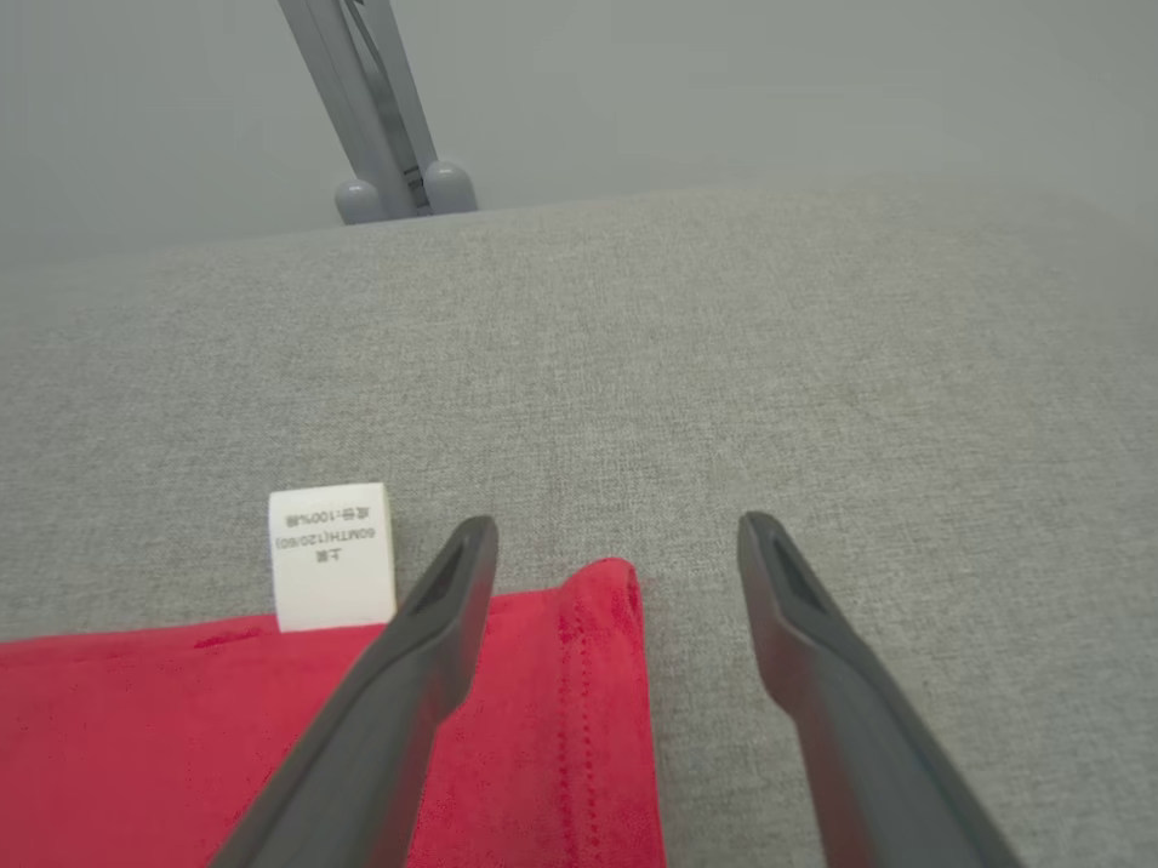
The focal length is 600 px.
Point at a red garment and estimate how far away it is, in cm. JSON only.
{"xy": [53, 751], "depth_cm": 12.3}
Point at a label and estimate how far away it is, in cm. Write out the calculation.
Pixel: (327, 524)
Edge pixels: (325, 487), (338, 626)
Size in pixels = sqrt((338 - 325)^2 + (626 - 487)^2) = 140 px
True size: about 3.1 cm
Depth = focal length * true size / size in pixels = 600 * 3.1 / 140 = 13.3 cm
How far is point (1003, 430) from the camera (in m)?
0.168
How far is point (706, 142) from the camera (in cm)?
49.4
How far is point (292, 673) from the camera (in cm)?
13.1
